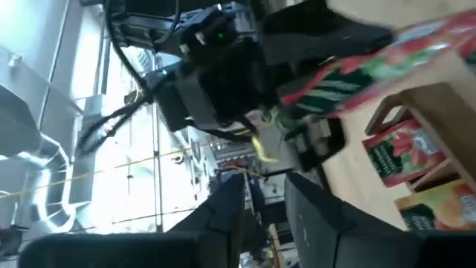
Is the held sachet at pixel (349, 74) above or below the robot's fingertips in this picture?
above
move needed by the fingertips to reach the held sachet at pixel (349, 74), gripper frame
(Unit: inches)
right by 2.0 / up by 1.7 / forward by 1.6
